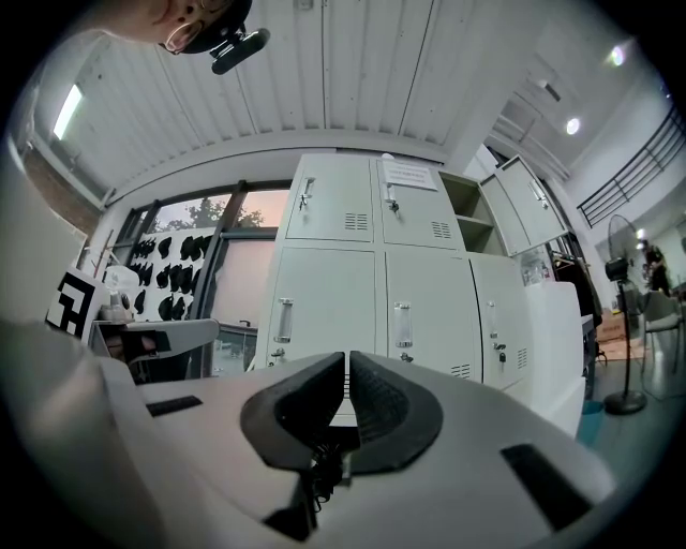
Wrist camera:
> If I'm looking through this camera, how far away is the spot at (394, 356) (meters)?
0.351 m.
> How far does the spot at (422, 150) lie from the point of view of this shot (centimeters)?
128.5 cm.
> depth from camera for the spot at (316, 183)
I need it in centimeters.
54.1 cm.
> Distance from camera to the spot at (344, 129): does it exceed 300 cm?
No.
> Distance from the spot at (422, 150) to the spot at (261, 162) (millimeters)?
1632 mm.
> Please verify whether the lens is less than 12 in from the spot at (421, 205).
No.
